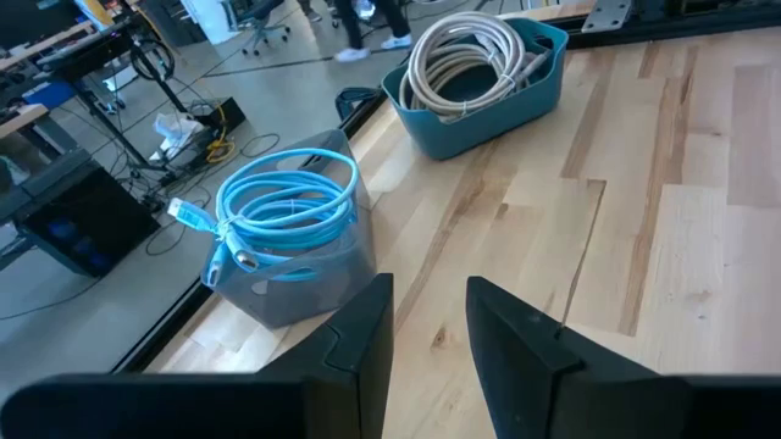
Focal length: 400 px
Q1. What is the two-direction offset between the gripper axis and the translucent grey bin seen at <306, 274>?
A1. 8.3 cm left, 9.8 cm down

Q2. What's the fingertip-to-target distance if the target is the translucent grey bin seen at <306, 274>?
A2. about 23.6 cm

